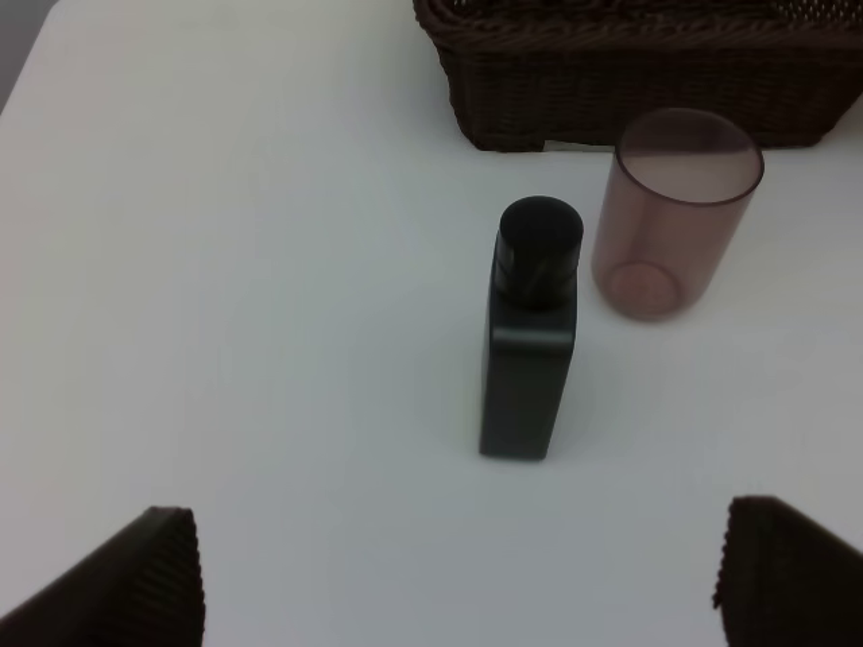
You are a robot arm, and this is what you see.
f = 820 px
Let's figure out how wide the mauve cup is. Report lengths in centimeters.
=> 6.1
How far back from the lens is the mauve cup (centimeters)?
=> 36.5
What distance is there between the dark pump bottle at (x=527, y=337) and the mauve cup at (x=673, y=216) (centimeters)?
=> 10.2
